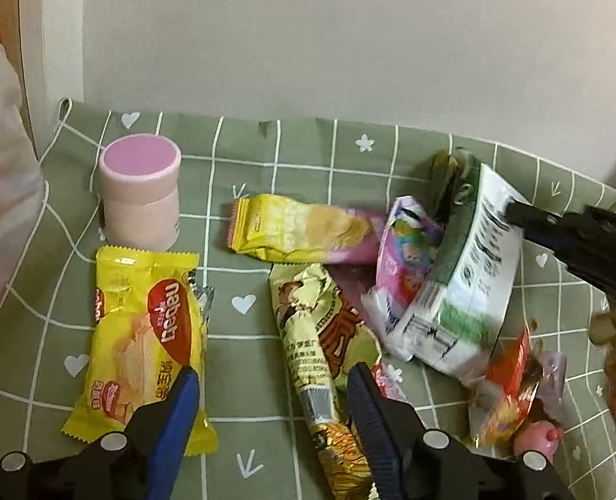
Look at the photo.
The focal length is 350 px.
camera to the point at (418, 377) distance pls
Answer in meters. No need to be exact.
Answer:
0.22
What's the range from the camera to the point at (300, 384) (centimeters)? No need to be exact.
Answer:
17
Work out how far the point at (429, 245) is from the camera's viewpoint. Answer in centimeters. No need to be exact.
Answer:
26
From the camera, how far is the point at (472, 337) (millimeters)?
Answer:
206
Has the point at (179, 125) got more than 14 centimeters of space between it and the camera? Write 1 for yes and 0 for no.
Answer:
1
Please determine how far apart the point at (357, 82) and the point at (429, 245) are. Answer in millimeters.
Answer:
136
